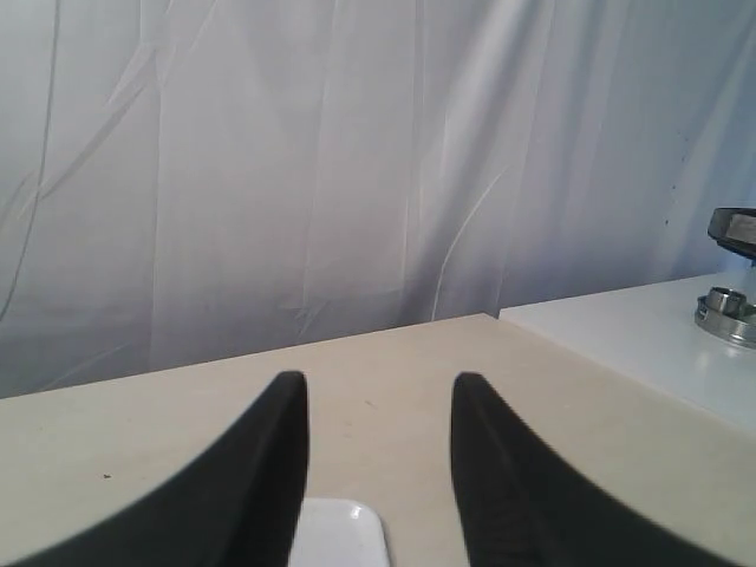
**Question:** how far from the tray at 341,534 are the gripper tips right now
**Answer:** 35.6 centimetres

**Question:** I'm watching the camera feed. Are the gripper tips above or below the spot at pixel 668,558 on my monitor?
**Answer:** above

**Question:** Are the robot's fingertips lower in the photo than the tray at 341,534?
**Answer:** no

